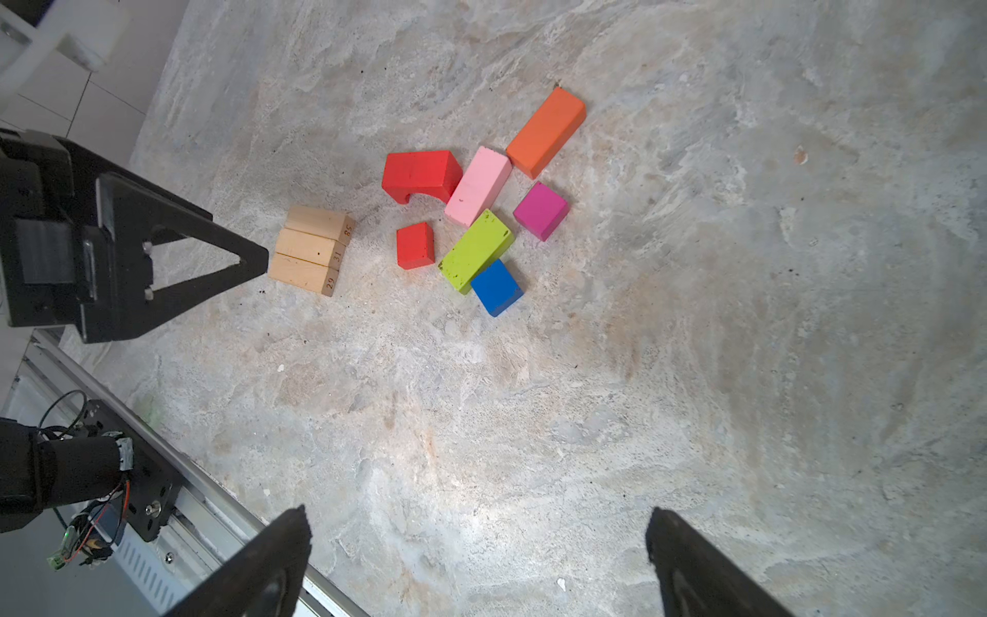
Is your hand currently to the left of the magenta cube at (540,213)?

yes

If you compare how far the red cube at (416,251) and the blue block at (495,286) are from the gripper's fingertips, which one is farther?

red cube

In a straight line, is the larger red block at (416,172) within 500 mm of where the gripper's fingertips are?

yes

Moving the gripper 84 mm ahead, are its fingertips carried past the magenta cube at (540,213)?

no

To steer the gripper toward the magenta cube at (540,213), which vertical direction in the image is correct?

up

